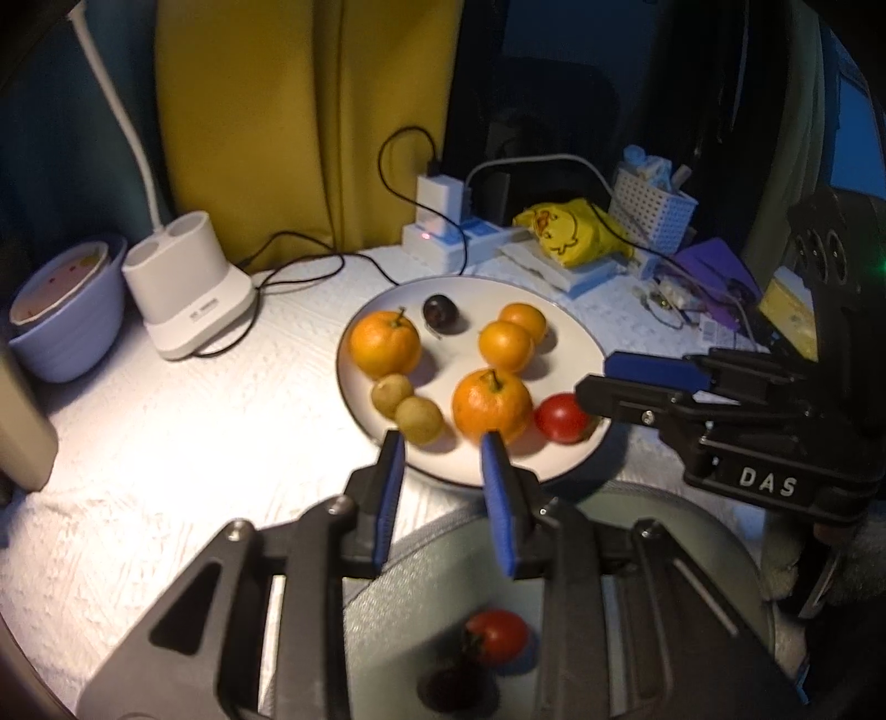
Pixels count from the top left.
How wide does the dark fruit at x=441, y=313 measure? Tell me briefly.
Answer: Around 3 cm across.
For this image, determine the depth of the dark fruit at x=441, y=313. Answer in a sentence.
Answer: I'd estimate 24 cm.
Quick one: depth of the white basket? Answer in a sentence.
Answer: It's about 34 cm away.
